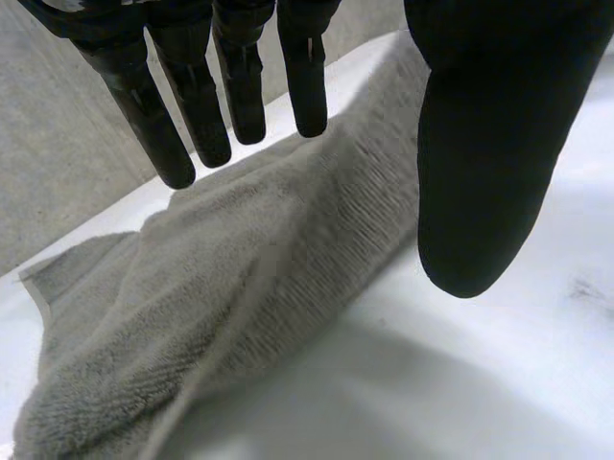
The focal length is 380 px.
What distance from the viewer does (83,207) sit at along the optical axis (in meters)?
0.612

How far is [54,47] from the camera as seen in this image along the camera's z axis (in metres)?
0.557

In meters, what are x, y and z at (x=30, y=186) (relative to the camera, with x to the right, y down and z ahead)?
(-0.420, -0.071, 0.564)

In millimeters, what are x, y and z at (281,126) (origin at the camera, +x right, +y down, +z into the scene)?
(-41, -168, 590)

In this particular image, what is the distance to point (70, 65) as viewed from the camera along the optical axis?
1.876 feet

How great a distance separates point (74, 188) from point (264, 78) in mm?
420

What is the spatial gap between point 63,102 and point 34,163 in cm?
10.4

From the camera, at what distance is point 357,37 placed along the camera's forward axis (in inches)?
36.31

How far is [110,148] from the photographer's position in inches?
24.57

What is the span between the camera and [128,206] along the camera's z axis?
587 mm

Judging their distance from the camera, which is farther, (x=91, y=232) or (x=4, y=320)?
(x=91, y=232)

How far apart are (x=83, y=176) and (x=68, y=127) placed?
0.077 meters

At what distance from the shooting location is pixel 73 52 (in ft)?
1.877

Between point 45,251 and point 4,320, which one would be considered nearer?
point 4,320

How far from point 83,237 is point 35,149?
153 mm

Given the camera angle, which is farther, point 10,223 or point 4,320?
point 10,223

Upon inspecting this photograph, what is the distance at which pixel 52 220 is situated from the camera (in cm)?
58.8

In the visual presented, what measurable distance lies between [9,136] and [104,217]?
167 mm

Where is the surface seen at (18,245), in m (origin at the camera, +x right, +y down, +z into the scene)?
(-0.439, 0.019, 0.566)

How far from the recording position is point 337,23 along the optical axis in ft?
2.883

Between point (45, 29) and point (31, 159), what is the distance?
192mm
